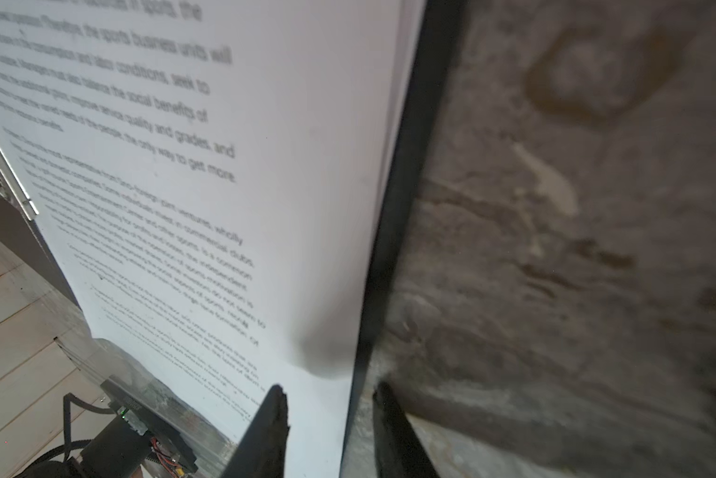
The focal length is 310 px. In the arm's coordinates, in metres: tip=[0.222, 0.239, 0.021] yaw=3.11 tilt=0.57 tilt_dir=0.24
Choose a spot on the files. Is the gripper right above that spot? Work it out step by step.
Files: pixel (192, 141)
Spot straight below the gripper: (338, 380)
Offset right in the picture ~ -0.039 m
Offset up in the picture ~ 0.068 m
Picture right, in the arm's axes = (cos(yaw), sin(yaw)) = (cos(3.11), sin(3.11)) = (-1.000, 0.032)
Picture up, in the arm's axes = (-sin(yaw), cos(yaw)) = (-0.032, -1.000)
Move = offset right * picture right + offset up * picture up = -0.039 * (-1.000, 0.032) + 0.068 * (-0.032, -1.000) = (0.037, -0.069) m
New position = tip + move = (0.222, 0.239) + (0.037, -0.069) = (0.259, 0.170) m
Length of the move = sqrt(0.037**2 + (-0.069)**2) = 0.078 m
Lined up (within 0.02 m)? 0.078 >= 0.02, so no
